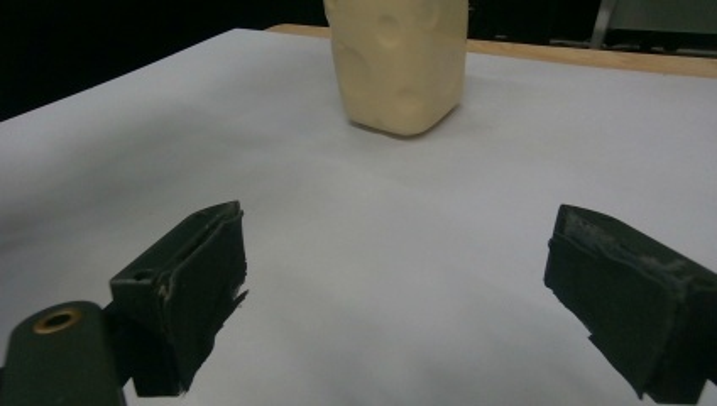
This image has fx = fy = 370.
Query: Need the closer of the cup located at <401, 63> and point <606, 388> to the camera.
Result: point <606, 388>
Query: Let me know the depth of point <73, 54>.
Result: approx. 573 mm
Query: What distance is there between the cup located at <401, 63> and point <391, 235>?
Result: approx. 115 mm
Query: distance point <131, 195> and point <73, 54>
Result: approx. 459 mm
